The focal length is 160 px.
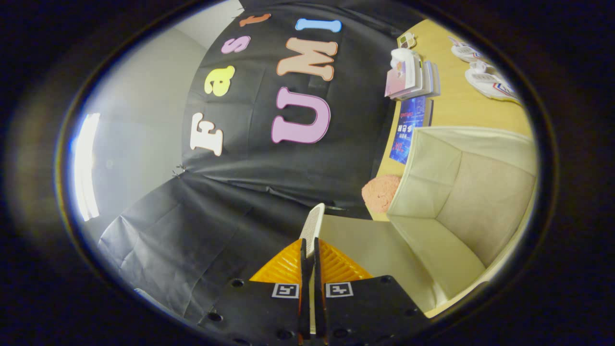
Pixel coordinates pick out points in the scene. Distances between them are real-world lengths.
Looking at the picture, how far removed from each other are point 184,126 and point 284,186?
901mm

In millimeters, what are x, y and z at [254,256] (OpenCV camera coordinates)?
(-246, 388, 576)

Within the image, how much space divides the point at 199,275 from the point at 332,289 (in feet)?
2.250

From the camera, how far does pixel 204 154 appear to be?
34.87 inches

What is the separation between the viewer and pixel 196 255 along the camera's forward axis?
474mm

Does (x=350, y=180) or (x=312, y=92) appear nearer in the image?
(x=312, y=92)

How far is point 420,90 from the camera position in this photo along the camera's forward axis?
0.328 m

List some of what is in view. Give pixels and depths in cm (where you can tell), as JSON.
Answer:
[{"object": "blue book", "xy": [409, 129], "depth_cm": 45.4}, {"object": "wooden table", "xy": [456, 104]}, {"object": "lid", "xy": [314, 220]}, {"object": "storage box", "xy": [461, 201]}]

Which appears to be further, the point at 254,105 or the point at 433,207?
the point at 254,105

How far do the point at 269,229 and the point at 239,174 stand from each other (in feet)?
1.467

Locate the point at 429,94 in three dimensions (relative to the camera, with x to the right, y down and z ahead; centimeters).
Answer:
(39.1, -31.9, 33.1)

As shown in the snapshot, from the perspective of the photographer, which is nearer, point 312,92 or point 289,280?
point 289,280

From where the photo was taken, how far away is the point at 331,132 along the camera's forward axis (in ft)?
2.566

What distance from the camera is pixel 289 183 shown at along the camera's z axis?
909mm

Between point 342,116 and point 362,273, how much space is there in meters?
0.803

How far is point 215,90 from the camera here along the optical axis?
0.692m

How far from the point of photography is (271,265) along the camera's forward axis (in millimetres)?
93

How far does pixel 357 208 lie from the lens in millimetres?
902
